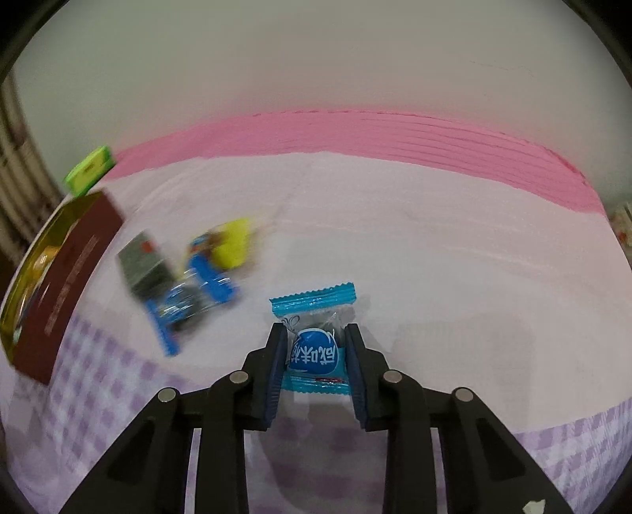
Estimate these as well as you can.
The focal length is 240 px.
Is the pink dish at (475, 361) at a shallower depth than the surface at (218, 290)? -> No pink dish in view, so I can't say.
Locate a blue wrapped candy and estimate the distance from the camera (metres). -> (314, 352), 0.09m
